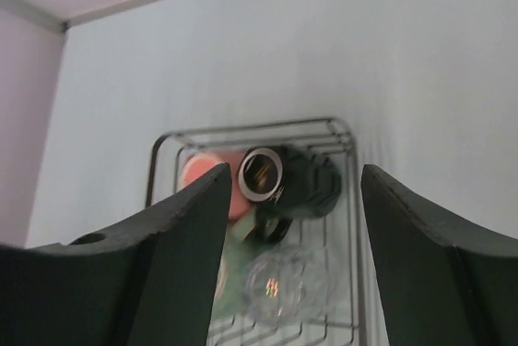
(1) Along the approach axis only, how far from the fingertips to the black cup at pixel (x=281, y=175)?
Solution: 9.3 cm
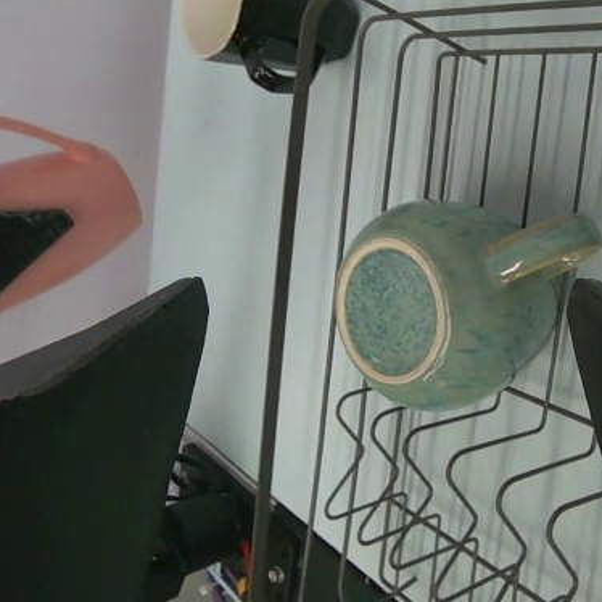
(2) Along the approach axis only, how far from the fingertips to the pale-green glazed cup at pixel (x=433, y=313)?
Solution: 6.6 cm
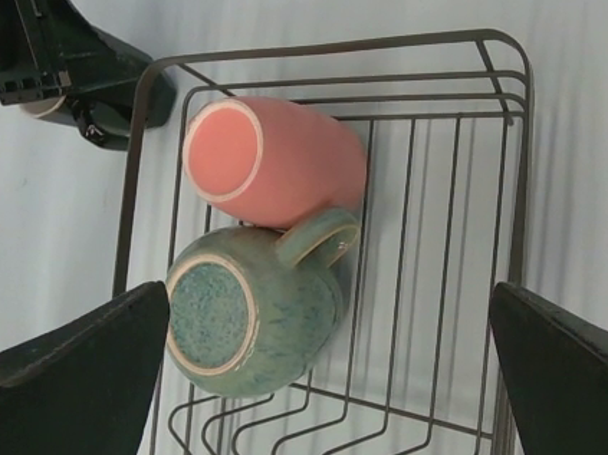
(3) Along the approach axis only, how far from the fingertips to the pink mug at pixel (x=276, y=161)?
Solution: 13.6 cm
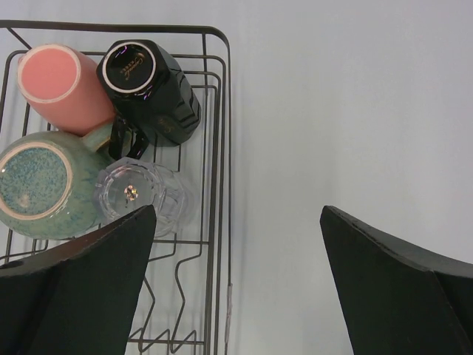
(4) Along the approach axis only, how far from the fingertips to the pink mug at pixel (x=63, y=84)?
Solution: 14.1 cm
